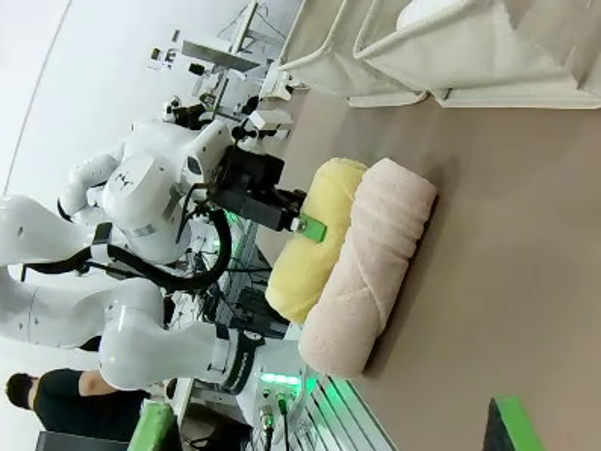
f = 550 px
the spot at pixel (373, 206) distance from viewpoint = 520 mm
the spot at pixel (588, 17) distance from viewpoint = 321 mm
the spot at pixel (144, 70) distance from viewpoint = 4762 mm
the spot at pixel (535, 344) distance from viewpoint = 343 mm
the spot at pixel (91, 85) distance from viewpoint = 4674 mm
